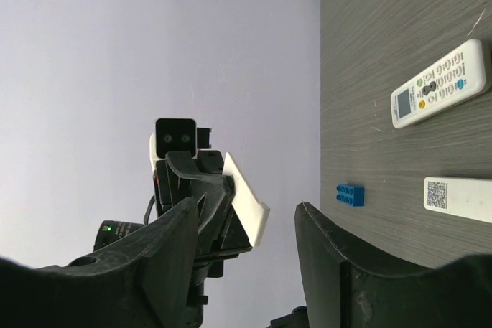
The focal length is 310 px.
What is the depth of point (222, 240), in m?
0.23
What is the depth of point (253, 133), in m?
0.77
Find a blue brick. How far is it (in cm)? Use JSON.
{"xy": [350, 195], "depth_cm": 51.9}
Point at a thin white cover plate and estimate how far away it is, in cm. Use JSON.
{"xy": [248, 199], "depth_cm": 17.2}
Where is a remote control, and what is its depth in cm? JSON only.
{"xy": [477, 199], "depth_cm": 26.6}
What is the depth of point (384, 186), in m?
0.45
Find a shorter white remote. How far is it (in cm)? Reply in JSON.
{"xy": [440, 83], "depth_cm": 30.6}
